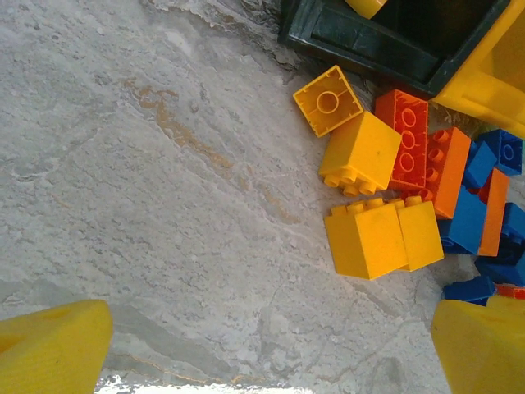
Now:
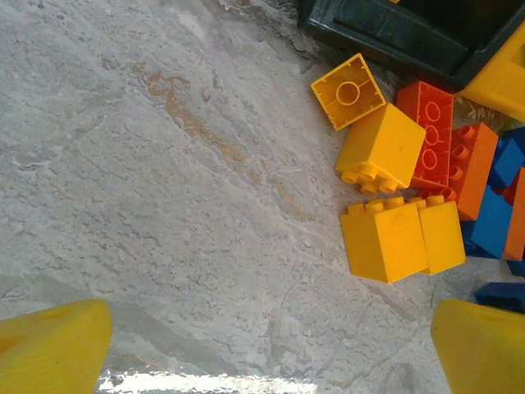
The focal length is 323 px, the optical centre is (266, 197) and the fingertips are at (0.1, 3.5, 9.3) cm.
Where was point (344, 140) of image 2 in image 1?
[326, 146]
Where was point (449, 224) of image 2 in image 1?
[427, 223]
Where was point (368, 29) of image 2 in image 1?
[344, 43]
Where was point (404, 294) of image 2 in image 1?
[387, 291]
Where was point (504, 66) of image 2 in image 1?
[473, 74]
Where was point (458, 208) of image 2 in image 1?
[435, 208]
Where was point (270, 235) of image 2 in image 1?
[257, 237]
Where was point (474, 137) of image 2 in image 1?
[448, 141]
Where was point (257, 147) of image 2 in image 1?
[244, 154]
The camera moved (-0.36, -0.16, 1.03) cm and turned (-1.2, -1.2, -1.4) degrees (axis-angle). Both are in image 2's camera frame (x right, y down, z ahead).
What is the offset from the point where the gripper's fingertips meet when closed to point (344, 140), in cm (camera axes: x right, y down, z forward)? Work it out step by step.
Same point in image 1: (326, 146)
Lens distortion: small
Without the rotation = (326, 146) rotated by (1.2, 1.2, 1.4) degrees = (335, 140)
Disparity in x = 335 − 344 = -9 px, too small to triangulate
Depth ≈ 20.4 cm
Right of the camera = (x − centre x) × depth / focal length = (344 − 266) × 20.4 / 323 = 4.9 cm
Down from the camera = (y − centre y) × depth / focal length = (140 − 197) × 20.4 / 323 = -3.6 cm
From the fingertips = (right, down, depth) − fingertips = (4.9, -3.6, 20.4) − (0.1, 3.5, 9.3) = (4.8, -7.1, 11.1) cm
Between the fingers? no
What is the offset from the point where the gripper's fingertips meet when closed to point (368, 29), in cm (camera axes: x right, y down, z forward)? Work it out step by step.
Same point in image 1: (344, 43)
Lens distortion: small
Without the rotation = (344, 43) rotated by (1.2, 1.2, 1.4) degrees = (356, 36)
Disparity in x = 356 − 368 = -12 px
Pixels from centre = 356 − 266 = 90 px
Depth = (focal length × move right − pixels from centre × move ahead) / disparity = (323 × (-0.36) − 90 × 1.03) / (-12) = (-116.28 − 92.7) / (-12) = -208.98 / (-12) = 17.4 cm
Right of the camera = (x − centre x) × depth / focal length = (368 − 266) × 17.4 / 323 = 5.5 cm
Down from the camera = (y − centre y) × depth / focal length = (29 − 197) × 17.4 / 323 = -9.1 cm
From the fingertips = (right, down, depth) − fingertips = (5.5, -9.1, 17.4) − (0.1, 3.5, 9.3) = (5.4, -12.6, 8.1) cm
Between the fingers? no
